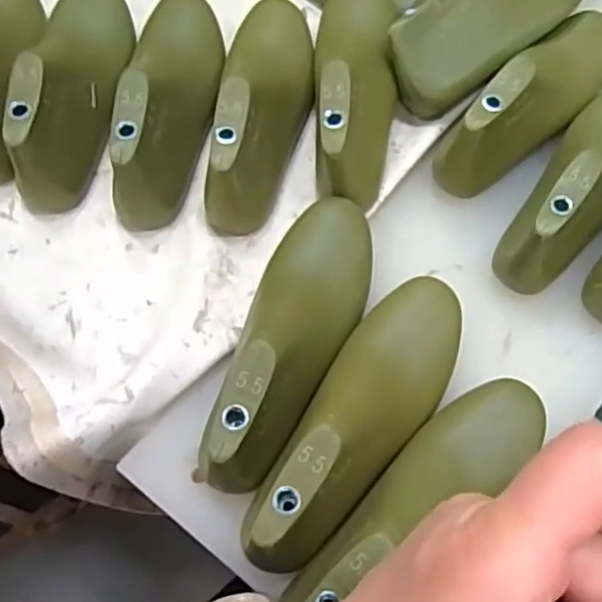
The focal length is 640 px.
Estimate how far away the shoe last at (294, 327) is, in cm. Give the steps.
Edges: (358, 205), (216, 489)
Real span ≈ 21.6 cm
Span in pixels = √((358 - 216)² + (489 - 205)²) = 318 px
Depth = focal length · real span / span in pixels = 640 · 21.6 / 318 = 43.5 cm
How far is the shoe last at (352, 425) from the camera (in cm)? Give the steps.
Edges: (449, 288), (261, 569)
Real span ≈ 21.8 cm
Span in pixels = √((449 - 261)² + (569 - 288)²) = 338 px
Depth = focal length · real span / span in pixels = 640 · 21.8 / 338 = 41.3 cm
